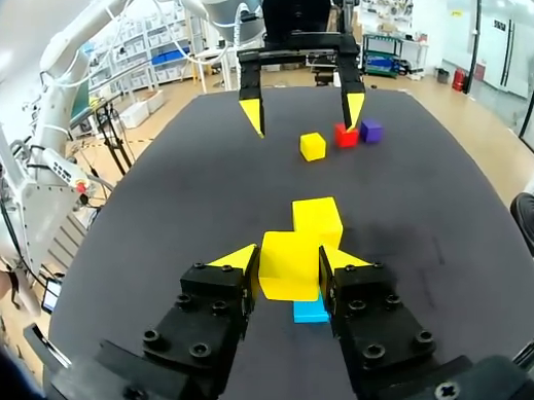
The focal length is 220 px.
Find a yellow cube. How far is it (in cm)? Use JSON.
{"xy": [312, 142], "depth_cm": 33.0}
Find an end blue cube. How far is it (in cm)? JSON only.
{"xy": [309, 312], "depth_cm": 14.2}
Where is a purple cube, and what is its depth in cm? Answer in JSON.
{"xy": [370, 130], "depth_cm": 36.3}
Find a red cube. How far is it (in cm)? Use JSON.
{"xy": [346, 137], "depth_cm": 35.6}
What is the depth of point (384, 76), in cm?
354.4
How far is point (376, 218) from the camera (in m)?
0.24
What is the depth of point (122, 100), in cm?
333.4
